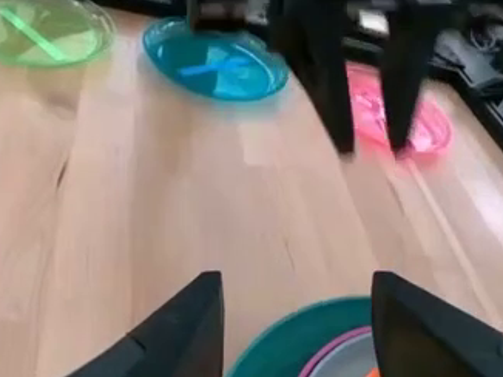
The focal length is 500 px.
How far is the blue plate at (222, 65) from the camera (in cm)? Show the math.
Actual size ≈ 15.4 cm
Edges: (144, 47), (287, 78)
Size in pixels = √((287 - 144)² + (78 - 47)²) = 146 px
Depth = focal length · actual size / size in pixels = 500 · 15.4 / 146 = 52.7 cm
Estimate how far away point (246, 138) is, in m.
0.457
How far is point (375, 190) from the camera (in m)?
0.458
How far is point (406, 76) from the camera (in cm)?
27.2
